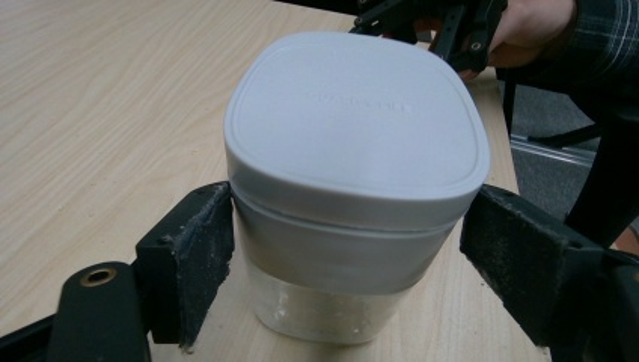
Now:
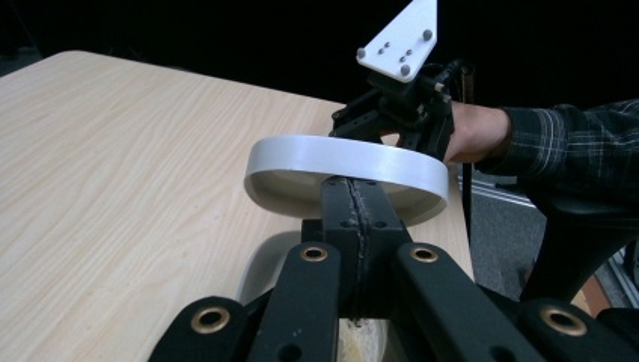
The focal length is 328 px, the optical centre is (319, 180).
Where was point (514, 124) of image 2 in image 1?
[581, 5]
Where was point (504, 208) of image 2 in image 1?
[536, 162]
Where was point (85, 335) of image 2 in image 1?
[87, 222]
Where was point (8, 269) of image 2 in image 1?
[9, 159]
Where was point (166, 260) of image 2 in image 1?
[173, 156]
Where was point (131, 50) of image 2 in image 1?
out of view
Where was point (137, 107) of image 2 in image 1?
[145, 18]
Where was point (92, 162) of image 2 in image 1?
[97, 66]
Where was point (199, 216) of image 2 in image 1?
[210, 118]
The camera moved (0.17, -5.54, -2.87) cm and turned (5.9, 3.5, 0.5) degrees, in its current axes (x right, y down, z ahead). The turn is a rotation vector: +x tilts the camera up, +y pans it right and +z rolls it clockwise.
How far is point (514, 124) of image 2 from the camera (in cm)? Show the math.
Match in image 1: (581, 5)
Lens distortion: small
Corrected for the turn = (581, 5) rotated by (-5.9, -3.5, -0.5) degrees = (537, 51)
Shift in y = 51 - 124 = -73 px
Pixels from centre = 51 - 180 = -129 px
Depth = (focal length * move down - pixels from centre * move ahead) / shift = (328 * (-5.54) - (-129) * (-2.87)) / (-73) = (-1817.12 - 370.23) / (-73) = -2187.35 / (-73) = 30.0 cm
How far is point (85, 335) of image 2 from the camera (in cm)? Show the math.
Match in image 1: (87, 222)
Lens distortion: small
Corrected for the turn = (87, 222) rotated by (-5.9, -3.5, -0.5) degrees = (51, 262)
Shift in y = 262 - 335 = -73 px
Pixels from centre = 262 - 180 = 82 px
Depth = (focal length * move down - pixels from centre * move ahead) / shift = (328 * (-5.54) - 82 * (-2.87)) / (-73) = (-1817.12 - (-235.34)) / (-73) = -1581.78 / (-73) = 21.7 cm
